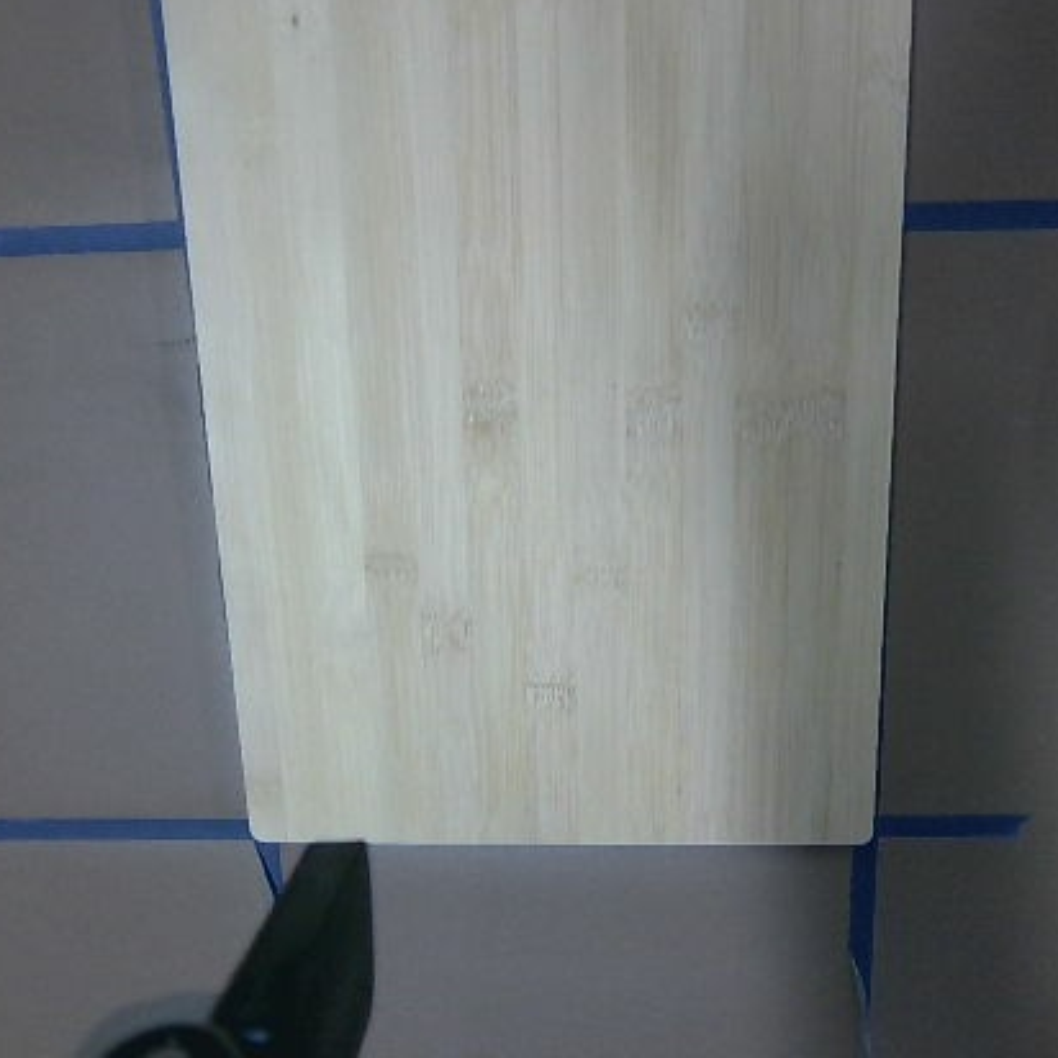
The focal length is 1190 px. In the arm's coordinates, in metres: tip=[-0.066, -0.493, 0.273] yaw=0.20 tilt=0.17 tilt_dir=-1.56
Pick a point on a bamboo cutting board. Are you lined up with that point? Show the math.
Bamboo cutting board: pixel (540, 204)
Where the gripper would land: (689, 412)
Error right in the image ≈ -0.049 m
Error up in the image ≈ 0.071 m
Image right, in the arm's axes = (cos(yaw), sin(yaw)) = (cos(0.20), sin(0.20)) = (0.980, 0.199)
Image up, in the arm's axes = (-sin(yaw), cos(yaw)) = (-0.199, 0.980)
Move = error right × image right + error up × image up = -0.049 × (0.980, 0.199) + 0.071 × (-0.199, 0.980) = (-0.062, 0.060) m
New position = tip + move = (-0.066, -0.493) + (-0.062, 0.060) = (-0.128, -0.433) m
Distance to move = √((-0.062)² + 0.060²) = 0.086 m
Lined up (within 0.02 m)? 0.086 ≥ 0.02, so no
